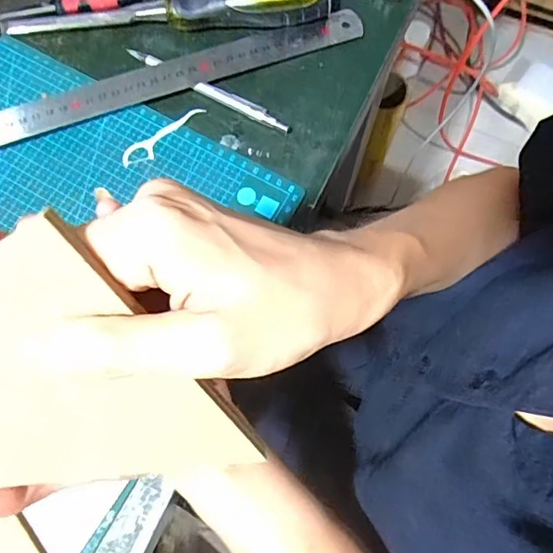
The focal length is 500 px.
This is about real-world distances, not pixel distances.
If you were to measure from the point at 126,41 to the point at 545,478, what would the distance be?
0.407 m

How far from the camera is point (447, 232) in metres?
0.262

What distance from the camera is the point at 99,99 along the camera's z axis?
37.5cm

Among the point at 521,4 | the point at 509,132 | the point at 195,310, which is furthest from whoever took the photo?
the point at 509,132

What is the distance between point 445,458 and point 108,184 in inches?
11.19

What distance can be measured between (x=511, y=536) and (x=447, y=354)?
0.122 meters

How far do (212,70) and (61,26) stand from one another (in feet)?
0.411

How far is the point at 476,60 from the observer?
1.223 meters

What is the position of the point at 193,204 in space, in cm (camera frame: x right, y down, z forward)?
(-2.9, -2.5, 17.6)

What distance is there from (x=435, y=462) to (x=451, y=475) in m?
0.016

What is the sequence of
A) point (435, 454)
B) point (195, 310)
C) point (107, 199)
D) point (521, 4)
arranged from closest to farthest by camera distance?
point (195, 310) → point (107, 199) → point (435, 454) → point (521, 4)

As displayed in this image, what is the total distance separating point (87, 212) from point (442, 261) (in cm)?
24.7

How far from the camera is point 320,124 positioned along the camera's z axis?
377 mm

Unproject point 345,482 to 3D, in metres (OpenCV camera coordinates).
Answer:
(0.057, 0.171, 0.419)

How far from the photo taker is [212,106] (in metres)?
0.385

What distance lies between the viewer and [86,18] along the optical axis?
15.38 inches

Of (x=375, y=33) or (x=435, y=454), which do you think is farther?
(x=375, y=33)

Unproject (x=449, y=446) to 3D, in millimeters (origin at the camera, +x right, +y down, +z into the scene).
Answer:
(83, 82, 243)

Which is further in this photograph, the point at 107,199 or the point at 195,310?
the point at 107,199

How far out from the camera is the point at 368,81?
393 mm

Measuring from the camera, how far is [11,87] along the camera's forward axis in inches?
15.35

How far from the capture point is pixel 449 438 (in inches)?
9.75

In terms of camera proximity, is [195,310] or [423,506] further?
[423,506]
